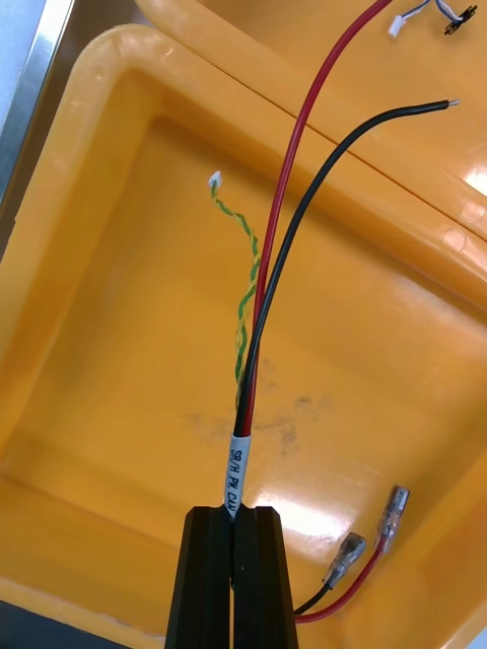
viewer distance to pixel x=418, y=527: 30.1 cm
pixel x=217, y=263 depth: 24.1 cm
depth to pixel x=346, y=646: 30.8 cm
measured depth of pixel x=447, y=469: 28.8 cm
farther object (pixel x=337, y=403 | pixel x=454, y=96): pixel x=337, y=403
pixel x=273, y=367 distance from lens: 26.1 cm
